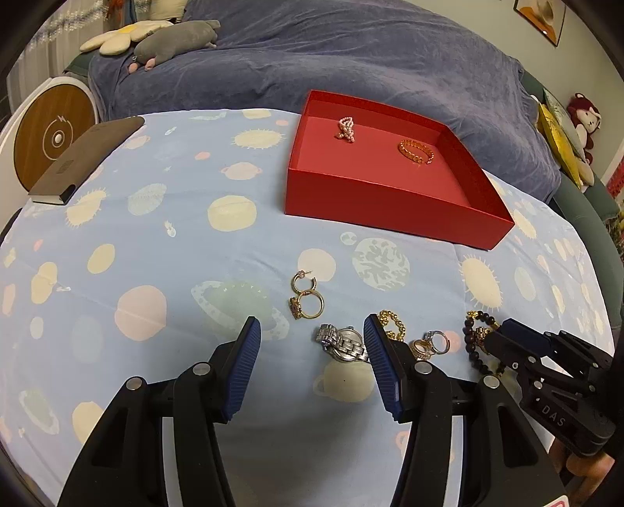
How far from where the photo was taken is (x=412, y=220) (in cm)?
20.5

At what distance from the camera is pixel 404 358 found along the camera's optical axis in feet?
0.28

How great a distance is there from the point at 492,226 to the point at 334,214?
166mm

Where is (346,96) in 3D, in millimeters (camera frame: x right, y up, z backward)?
(51, 255, -308)

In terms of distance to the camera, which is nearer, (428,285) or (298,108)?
(428,285)

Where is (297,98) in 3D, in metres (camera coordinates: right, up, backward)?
(-0.051, 0.521, -0.645)

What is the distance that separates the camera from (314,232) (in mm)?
205

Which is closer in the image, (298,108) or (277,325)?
(277,325)

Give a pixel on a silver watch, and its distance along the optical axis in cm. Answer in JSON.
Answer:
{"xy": [343, 345], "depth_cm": 15.1}

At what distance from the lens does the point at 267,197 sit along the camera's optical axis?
22.1 cm

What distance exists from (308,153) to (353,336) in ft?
0.72

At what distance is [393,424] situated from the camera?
12.6 centimetres

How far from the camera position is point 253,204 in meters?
0.21

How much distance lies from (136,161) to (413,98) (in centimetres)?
80.0

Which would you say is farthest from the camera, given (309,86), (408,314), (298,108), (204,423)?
(298,108)

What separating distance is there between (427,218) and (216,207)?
0.19 metres

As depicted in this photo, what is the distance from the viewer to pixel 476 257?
0.728 feet

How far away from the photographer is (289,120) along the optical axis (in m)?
0.33
